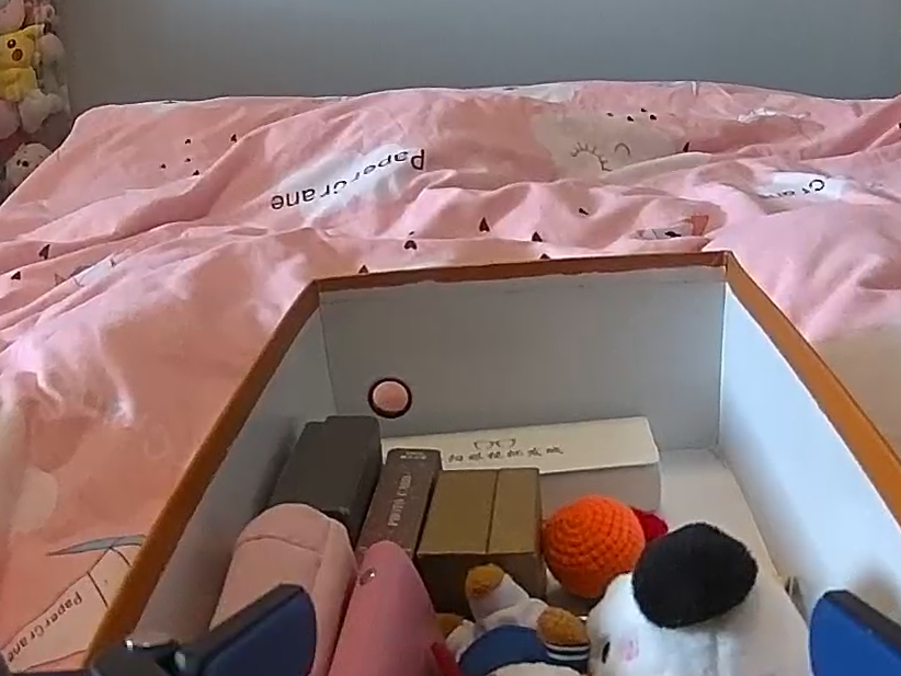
<question>Suppose we store range-from-camera for the orange crochet ball at (594, 541) and the black ear at (692, 575). Which gets the maximum of the two ranges, the black ear at (692, 575) or the orange crochet ball at (594, 541)?</question>
<answer>the orange crochet ball</answer>
<question>Swinging the camera to the left, is the orange crochet ball at (594, 541) lost from view earlier or later than the middle of the current shot?</question>
<answer>earlier</answer>
